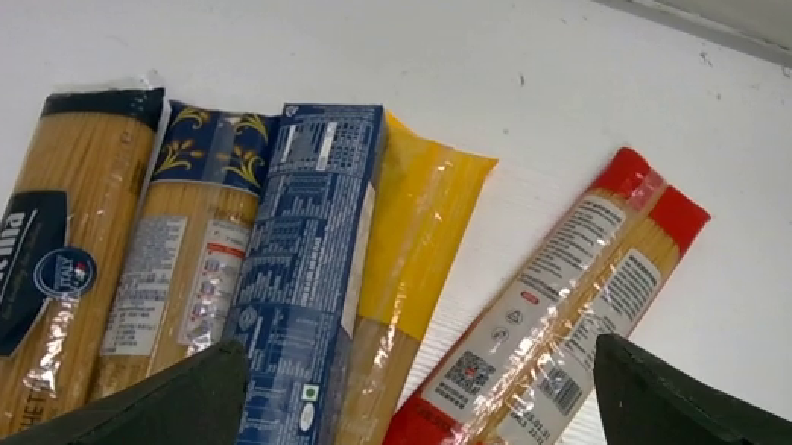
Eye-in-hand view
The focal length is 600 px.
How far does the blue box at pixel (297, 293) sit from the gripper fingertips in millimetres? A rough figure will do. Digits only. 194
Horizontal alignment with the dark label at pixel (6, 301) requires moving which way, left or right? left
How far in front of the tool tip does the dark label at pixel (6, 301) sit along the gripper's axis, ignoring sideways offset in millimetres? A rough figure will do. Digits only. 116
